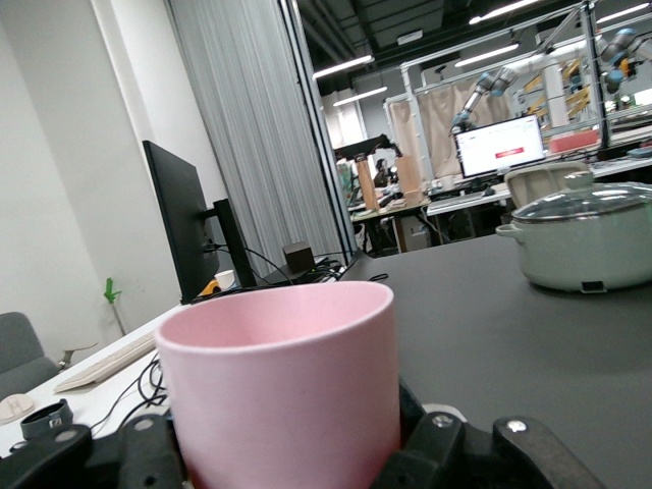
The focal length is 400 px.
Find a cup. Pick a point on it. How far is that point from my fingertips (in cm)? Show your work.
Where the fingertips would meet: pixel (304, 397), depth ≈ 16.4 cm
Cup: pixel (280, 387), depth ≈ 8.9 cm
Forward = object depth − fingertip depth = 8.9 − 16.4 = -7.5 cm
Right of the fingertips ≈ -0.1 cm
Down from the fingertips ≈ -3.1 cm
Distance = √(forward² + right² + down²) = √((-7.5)² + (-0.1)² + (-3.1)²) = 8.1 cm
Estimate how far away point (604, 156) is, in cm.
257.7
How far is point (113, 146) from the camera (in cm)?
225.8
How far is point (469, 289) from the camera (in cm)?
84.2
